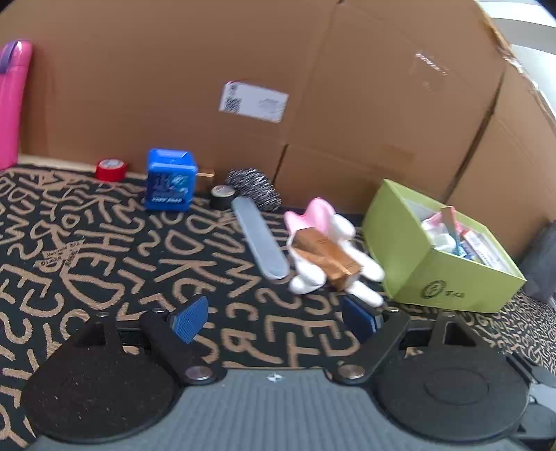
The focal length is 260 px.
- What's the z-distance of the spot at (203, 428) from the camera? Use millimeters.
- 41 mm
- What's the z-distance of the spot at (194, 181) from the camera? Use millimeters.
- 270 mm
- What's the z-distance of the spot at (424, 325) from the camera? Use millimeters.
- 79 mm
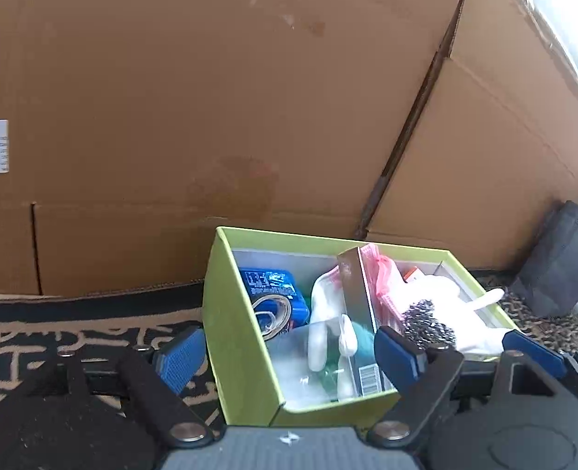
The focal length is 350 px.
- What's the z-distance of the spot at (76, 370) from the camera? Use millimeters.
- 78 mm
- What's the z-distance of the spot at (339, 316) from the camera? Use millimeters.
- 266 mm
- What's the z-distance of the spot at (404, 120) from the camera? Use millimeters.
- 332 mm
